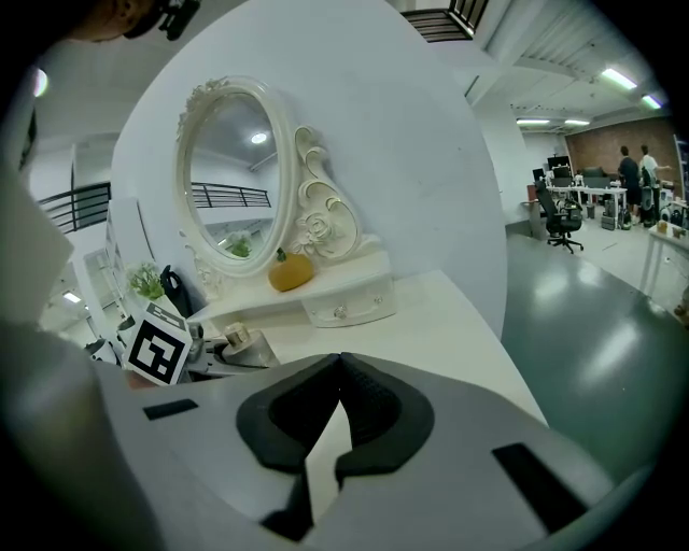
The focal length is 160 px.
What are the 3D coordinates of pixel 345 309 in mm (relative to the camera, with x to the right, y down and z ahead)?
(1, 62, 275)

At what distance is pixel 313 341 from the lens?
0.29 meters

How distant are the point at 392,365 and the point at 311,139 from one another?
41.9cm

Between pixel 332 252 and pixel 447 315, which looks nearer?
pixel 447 315

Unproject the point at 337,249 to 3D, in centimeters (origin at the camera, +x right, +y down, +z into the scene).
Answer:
(-1.7, -5.5, 37.0)

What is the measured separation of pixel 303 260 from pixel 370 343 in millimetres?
209

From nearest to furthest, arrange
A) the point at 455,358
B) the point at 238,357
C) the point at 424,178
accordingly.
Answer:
1. the point at 455,358
2. the point at 238,357
3. the point at 424,178

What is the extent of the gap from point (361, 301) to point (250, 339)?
0.587 ft

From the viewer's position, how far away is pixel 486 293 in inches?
13.51

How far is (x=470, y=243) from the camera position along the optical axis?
32.4cm

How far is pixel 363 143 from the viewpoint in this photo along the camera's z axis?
0.31 metres

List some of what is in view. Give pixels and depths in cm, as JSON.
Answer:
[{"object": "bottle", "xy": [235, 337], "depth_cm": 19.1}, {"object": "small drawer", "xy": [345, 302], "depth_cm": 27.1}]

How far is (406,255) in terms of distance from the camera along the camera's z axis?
37.1 centimetres

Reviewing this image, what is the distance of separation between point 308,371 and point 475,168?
0.46 metres

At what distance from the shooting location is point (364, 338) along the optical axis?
9.92 inches

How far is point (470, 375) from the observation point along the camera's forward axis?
127mm

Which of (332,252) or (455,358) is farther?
(332,252)

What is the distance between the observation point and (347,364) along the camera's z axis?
9.4 cm
